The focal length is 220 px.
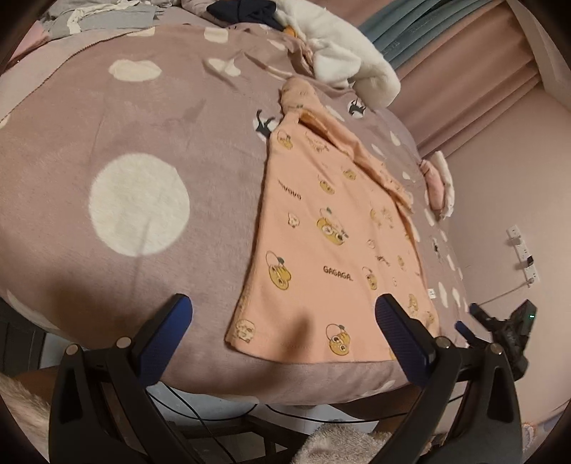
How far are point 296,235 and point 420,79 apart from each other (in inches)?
64.40

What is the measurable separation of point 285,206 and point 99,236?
142 mm

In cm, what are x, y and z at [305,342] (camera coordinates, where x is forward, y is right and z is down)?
(13.6, 1.3, 7.4)

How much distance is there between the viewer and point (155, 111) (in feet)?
0.47

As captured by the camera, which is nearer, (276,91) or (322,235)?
(322,235)

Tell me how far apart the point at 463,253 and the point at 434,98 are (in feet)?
3.68

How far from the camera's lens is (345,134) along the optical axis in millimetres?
331

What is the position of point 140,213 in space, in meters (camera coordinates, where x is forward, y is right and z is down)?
(0.106, -0.084, -0.012)

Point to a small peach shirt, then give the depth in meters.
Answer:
[332, 243], 0.199 meters

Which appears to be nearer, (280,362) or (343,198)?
(280,362)

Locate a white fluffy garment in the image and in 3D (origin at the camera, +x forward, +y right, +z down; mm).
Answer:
[357,61], at (508, 225, -547)

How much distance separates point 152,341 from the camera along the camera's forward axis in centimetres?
6.5

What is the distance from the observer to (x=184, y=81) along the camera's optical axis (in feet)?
0.62

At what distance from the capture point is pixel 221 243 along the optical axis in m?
0.14

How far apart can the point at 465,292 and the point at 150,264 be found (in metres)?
1.02

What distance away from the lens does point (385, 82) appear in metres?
0.54

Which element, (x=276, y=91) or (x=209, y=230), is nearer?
(x=209, y=230)

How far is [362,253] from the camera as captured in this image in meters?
0.23

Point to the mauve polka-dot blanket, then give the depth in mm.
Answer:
(143, 143), 124 mm

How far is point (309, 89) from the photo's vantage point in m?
0.31
